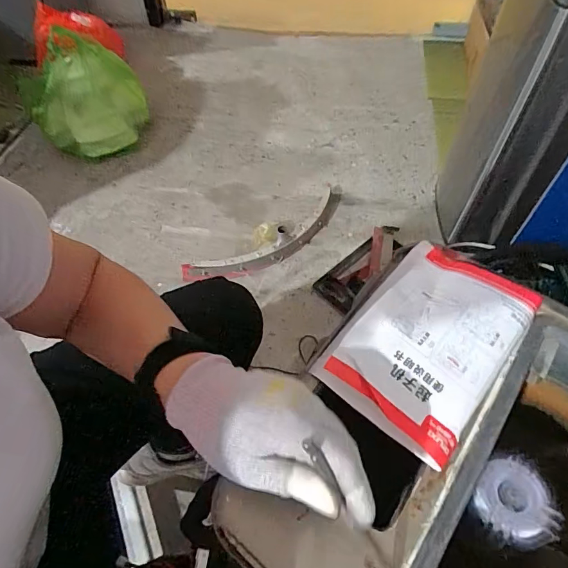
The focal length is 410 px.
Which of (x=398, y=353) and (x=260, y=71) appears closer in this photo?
(x=398, y=353)

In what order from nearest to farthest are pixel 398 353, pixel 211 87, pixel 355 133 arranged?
pixel 398 353 → pixel 355 133 → pixel 211 87

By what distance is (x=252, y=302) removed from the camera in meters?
0.551

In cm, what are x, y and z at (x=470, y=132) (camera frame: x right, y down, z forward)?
(62.6, -51.2, 139.0)

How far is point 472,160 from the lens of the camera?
134.9cm

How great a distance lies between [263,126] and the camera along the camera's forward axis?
1.569 m

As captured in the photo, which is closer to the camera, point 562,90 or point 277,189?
point 562,90

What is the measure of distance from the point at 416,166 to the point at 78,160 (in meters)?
1.232

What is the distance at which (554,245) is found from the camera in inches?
42.89

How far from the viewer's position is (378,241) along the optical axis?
122.5 cm

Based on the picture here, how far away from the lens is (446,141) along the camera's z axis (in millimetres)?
1444

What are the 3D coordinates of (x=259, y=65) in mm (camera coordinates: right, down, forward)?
(-109, -988, 1863)

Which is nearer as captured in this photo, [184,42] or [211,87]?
[211,87]

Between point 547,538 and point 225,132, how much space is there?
1.530 meters

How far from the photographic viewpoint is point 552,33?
0.727m

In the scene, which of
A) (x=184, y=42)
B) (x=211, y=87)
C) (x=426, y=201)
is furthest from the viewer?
(x=184, y=42)

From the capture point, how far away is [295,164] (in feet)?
4.827

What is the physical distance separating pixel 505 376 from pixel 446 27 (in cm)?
196.7

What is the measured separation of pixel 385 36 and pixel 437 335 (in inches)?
73.56

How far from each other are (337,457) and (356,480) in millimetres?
19

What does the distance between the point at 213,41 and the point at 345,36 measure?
1.982 feet

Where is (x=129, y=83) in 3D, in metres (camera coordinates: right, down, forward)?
(-0.552, -0.715, 1.475)

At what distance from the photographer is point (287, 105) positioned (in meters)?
1.660
